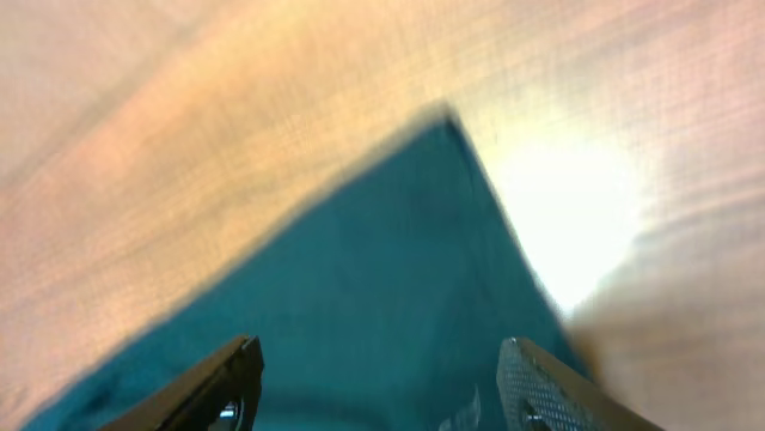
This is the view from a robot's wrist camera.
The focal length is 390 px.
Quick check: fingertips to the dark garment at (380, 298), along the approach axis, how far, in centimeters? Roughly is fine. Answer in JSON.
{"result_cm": 10}
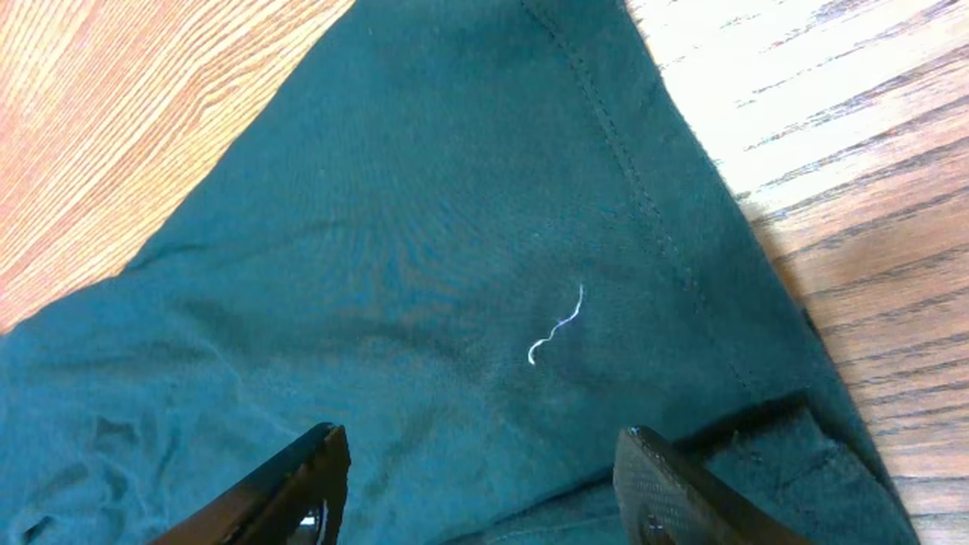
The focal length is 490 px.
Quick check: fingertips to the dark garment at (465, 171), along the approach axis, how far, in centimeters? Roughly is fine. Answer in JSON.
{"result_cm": 10}
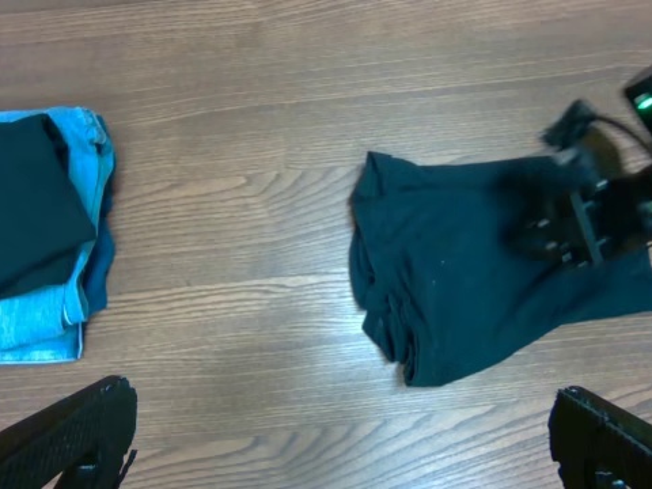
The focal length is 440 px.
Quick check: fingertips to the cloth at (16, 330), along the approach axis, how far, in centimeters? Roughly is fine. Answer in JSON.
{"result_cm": 26}
